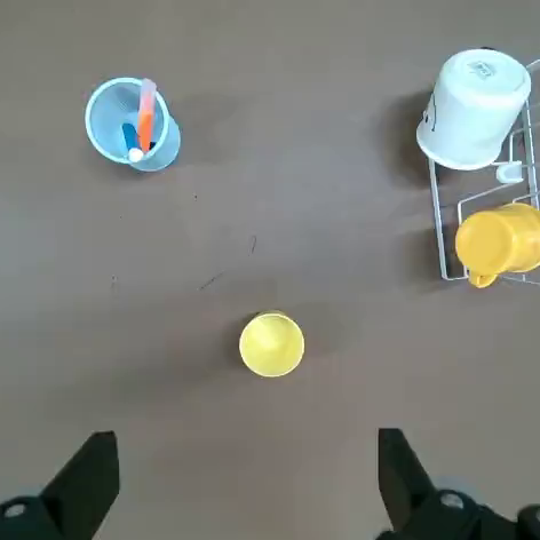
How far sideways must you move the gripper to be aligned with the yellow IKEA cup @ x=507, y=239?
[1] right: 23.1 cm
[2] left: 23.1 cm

1

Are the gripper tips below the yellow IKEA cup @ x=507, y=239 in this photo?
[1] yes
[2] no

1

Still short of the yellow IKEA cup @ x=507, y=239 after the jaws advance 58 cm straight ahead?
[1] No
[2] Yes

1

